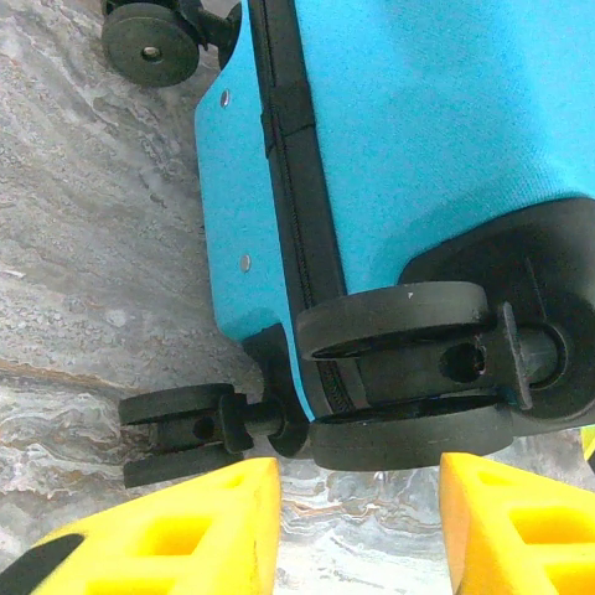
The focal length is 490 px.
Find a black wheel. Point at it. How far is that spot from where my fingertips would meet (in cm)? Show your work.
Where the fingertips would meet: at (356, 481), depth ≈ 9.3 cm
Black wheel: at (149, 42), depth ≈ 29.5 cm
Forward = object depth - fingertip depth = 29.5 - 9.3 = 20.2 cm
Right of the fingertips ≈ -12.4 cm
Down from the fingertips ≈ -19.1 cm
Distance = √(forward² + right² + down²) = √(20.2² + (-12.4)² + (-19.1)²) = 30.4 cm
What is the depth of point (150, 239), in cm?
29.8
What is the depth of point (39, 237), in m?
0.260
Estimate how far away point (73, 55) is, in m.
0.304
